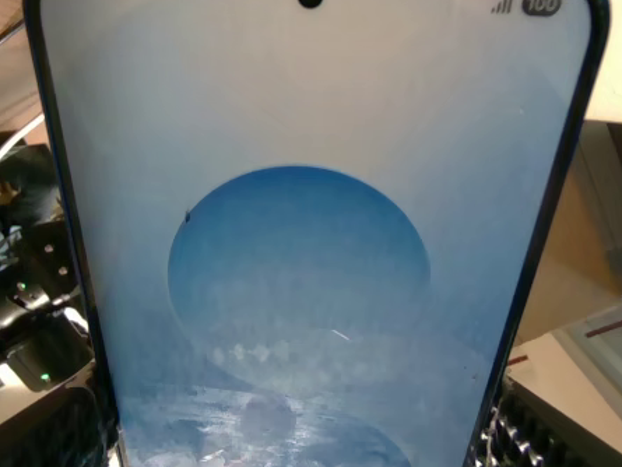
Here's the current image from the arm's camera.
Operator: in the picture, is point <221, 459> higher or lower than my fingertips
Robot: Lower.
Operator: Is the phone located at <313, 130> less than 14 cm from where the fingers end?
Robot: Yep.
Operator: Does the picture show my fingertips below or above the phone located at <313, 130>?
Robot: Below.
